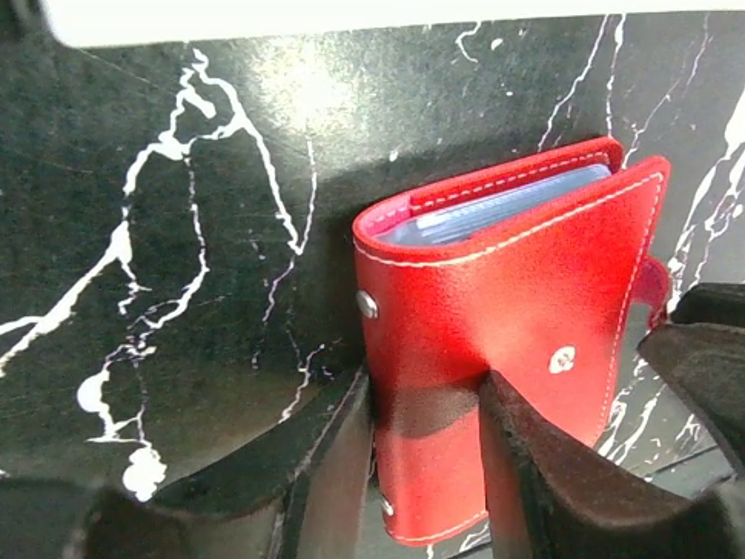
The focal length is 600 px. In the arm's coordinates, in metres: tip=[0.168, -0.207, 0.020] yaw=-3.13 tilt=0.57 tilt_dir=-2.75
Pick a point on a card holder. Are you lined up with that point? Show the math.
Card holder: pixel (524, 298)
Going straight down, the gripper lands at: (422, 380)
Offset right in the picture ≈ 0.019 m
Offset up in the picture ≈ 0.027 m
Picture right, in the arm's axes = (cos(yaw), sin(yaw)) = (cos(-3.13), sin(-3.13)) = (-1.000, -0.012)
Picture up, in the arm's axes = (-sin(yaw), cos(yaw)) = (0.012, -1.000)
Move = offset right · picture right + offset up · picture up = 0.019 · (-1.000, -0.012) + 0.027 · (0.012, -1.000) = (-0.019, -0.027) m
Goal = tip + move = (0.168, -0.207) + (-0.019, -0.027) = (0.149, -0.234) m
Length of the move = √((-0.019)² + (-0.027)²) = 0.033 m
Lined up (within 0.02 m)? 0.033 ≥ 0.02, so no
